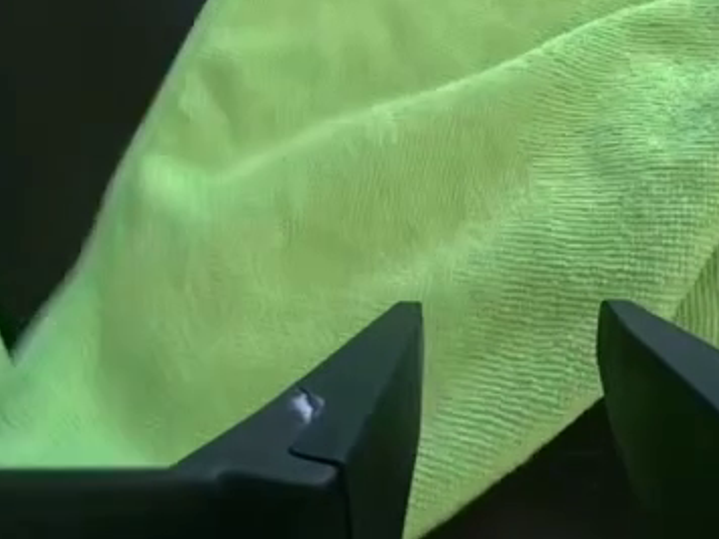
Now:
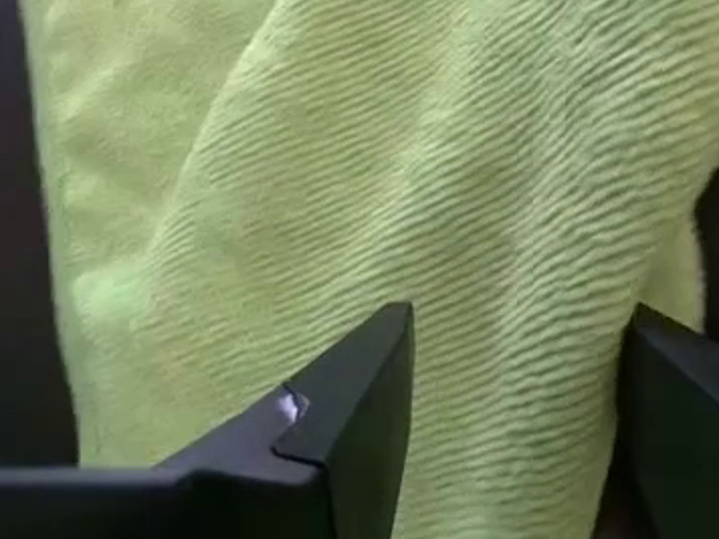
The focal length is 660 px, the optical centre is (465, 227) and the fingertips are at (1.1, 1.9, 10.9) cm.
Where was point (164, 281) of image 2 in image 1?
[227, 210]
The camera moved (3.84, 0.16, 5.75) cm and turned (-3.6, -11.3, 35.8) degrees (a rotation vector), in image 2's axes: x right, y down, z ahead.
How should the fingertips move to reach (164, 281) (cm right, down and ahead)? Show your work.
Match in image 1: (227, 210)
Lens distortion: small
Without the rotation = (227, 210) rotated by (3.6, 11.3, -35.8) degrees = (379, 270)
Disparity in x = 379 - 164 = 215 px
Pixels from centre = 379 - 465 = -86 px
Depth = (focal length * move right - pixels from centre * move ahead) / disparity = (660 * 3.84 - (-86) * 5.75) / 215 = (2534.4 - (-494.5)) / 215 = 3028.9 / 215 = 14.1 cm
Right of the camera = (x - centre x) * depth / focal length = (164 - 465) * 14.1 / 660 = -6.4 cm
Down from the camera = (y - centre y) * depth / focal length = (281 - 227) * 14.1 / 660 = 1.2 cm
From the fingertips = (right, down, depth) - fingertips = (-6.4, 1.2, 14.1) - (1.1, 1.9, 10.9) = (-7.5, -0.7, 3.2) cm
Between the fingers? no
